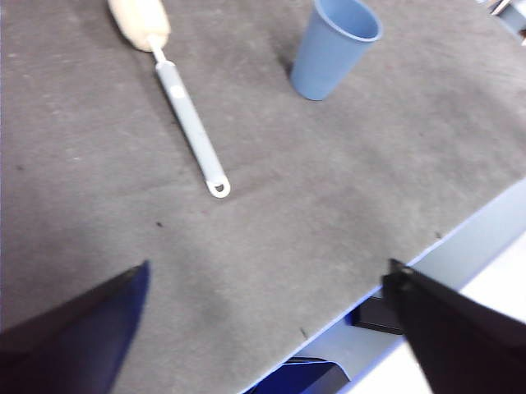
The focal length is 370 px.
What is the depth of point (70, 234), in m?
0.30
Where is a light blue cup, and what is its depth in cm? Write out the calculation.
Pixel: (324, 61)
Opposite edges: (307, 26), (352, 67)
Size in pixels = sqrt((352 - 307)^2 + (67 - 26)^2) = 61 px
Physical size ≈ 7.0 cm
Depth = focal length * physical size / size in pixels = 370 * 7.0 / 61 = 42.5 cm
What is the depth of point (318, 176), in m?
0.43
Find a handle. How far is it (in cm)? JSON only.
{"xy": [218, 184], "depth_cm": 36.5}
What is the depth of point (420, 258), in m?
0.42
